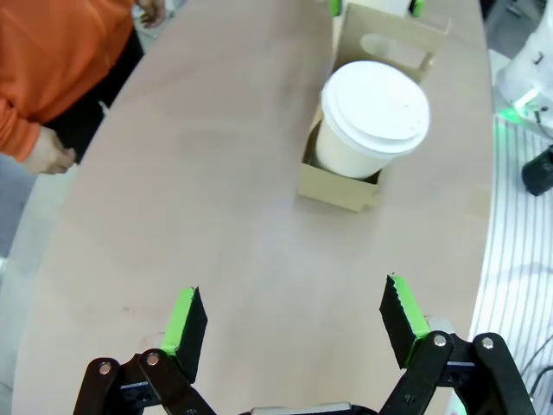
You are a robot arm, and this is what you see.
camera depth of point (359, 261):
37.0 cm
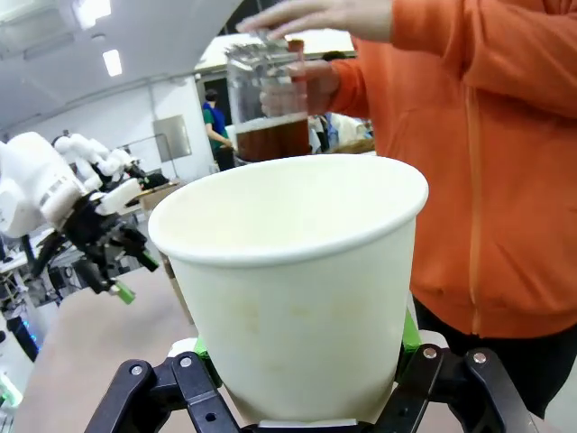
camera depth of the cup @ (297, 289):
7.0 cm
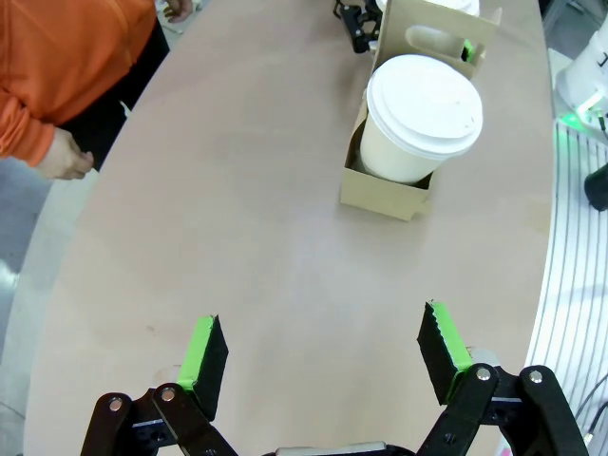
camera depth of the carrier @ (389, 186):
32.0 cm
